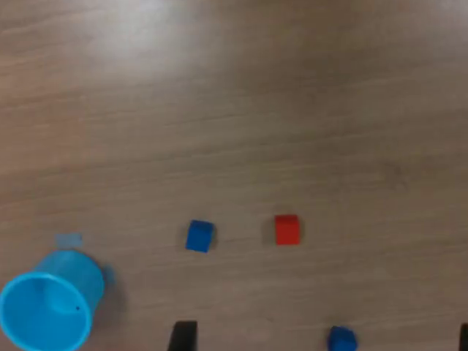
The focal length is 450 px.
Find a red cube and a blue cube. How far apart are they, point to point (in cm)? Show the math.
Red cube: pixel (287, 223), depth ≈ 48.9 cm
Blue cube: pixel (200, 230), depth ≈ 49.6 cm
Difference across the image ≈ 9.5 cm
Depth difference = 49.6 − 48.9 = 0.7 cm
Straight-line distance = √(difference across the image² + depth difference²) = √(9.5² + 0.7²) = 9.5 cm
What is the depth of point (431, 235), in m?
0.512
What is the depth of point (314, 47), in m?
0.463
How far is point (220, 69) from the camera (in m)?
0.472
